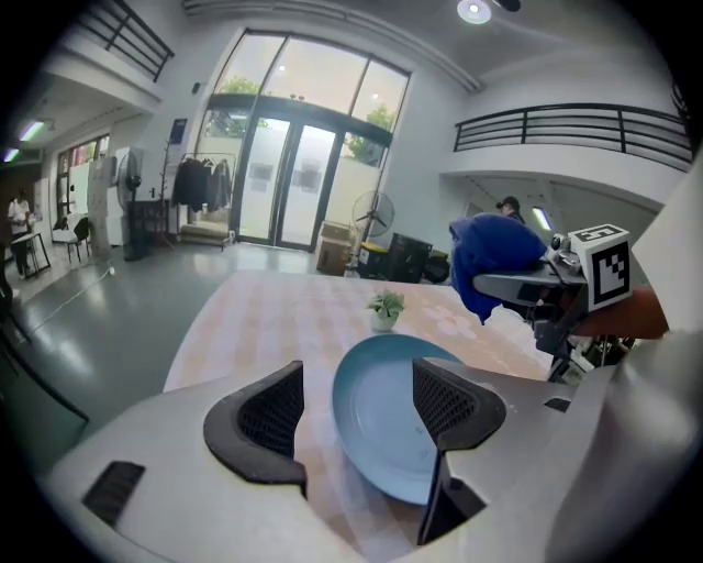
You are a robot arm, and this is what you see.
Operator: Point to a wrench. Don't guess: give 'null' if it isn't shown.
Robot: null
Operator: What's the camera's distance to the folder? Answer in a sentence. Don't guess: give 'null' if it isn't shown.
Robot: null
Operator: What's the camera's distance to the spot at pixel column 402, row 256? Answer in a sentence.
Robot: That's 9.3 ft.
